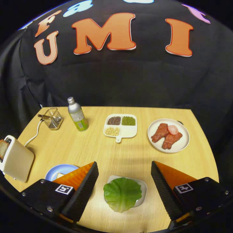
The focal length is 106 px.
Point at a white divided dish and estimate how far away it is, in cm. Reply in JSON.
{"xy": [131, 131], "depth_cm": 48.6}
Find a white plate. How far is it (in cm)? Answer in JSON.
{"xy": [184, 142], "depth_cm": 40.9}
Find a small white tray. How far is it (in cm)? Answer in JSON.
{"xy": [143, 189], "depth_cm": 27.9}
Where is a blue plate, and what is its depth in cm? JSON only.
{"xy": [59, 170], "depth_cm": 31.4}
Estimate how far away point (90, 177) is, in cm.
10.2
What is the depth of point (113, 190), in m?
0.25
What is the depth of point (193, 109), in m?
0.67
